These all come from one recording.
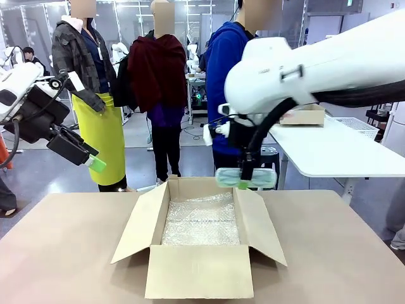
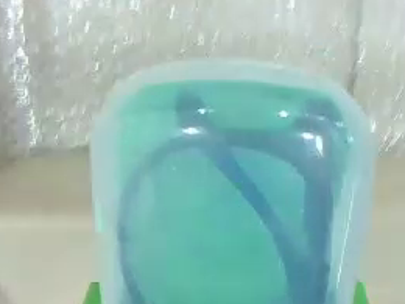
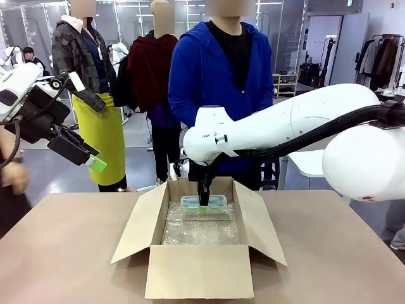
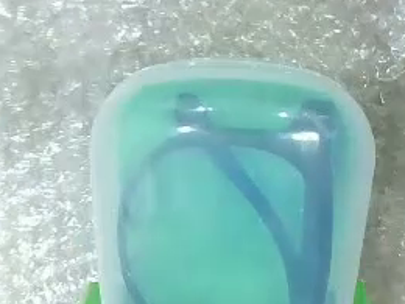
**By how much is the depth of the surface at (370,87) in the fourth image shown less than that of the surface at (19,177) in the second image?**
14.5 cm.

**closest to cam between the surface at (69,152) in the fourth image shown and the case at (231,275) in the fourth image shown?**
The case at (231,275) in the fourth image shown.

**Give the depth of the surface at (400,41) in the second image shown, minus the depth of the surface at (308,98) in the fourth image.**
20.4 cm.

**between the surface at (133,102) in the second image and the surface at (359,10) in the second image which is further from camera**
The surface at (359,10) in the second image.

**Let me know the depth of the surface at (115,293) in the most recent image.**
12.5 cm.

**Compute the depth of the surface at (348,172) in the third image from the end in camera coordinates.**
11.5 cm.

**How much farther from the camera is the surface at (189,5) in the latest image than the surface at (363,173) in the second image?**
4.0 cm.

